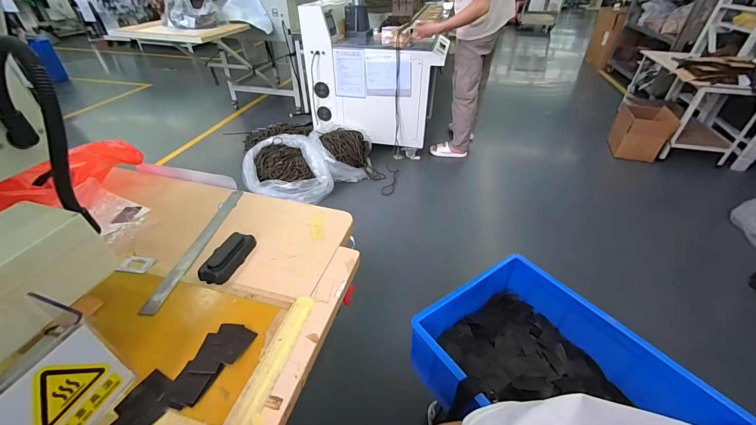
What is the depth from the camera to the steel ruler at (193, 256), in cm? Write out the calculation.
Edges: (240, 191), (144, 315)
Physical span across the line of sight ≈ 29.8 cm
Apparent span = √((240 - 144)² + (315 - 191)²) = 157 px
Focal length ≈ 320 px
Distance from the camera = focal length · physical span / apparent span = 320 · 29.8 / 157 = 60.7 cm
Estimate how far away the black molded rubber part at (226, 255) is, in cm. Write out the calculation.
Edges: (250, 234), (206, 283)
Physical span across the line of sight ≈ 11.4 cm
Apparent span = √((250 - 206)² + (283 - 234)²) = 66 px
Distance from the camera = focal length · physical span / apparent span = 320 · 11.4 / 66 = 55.3 cm
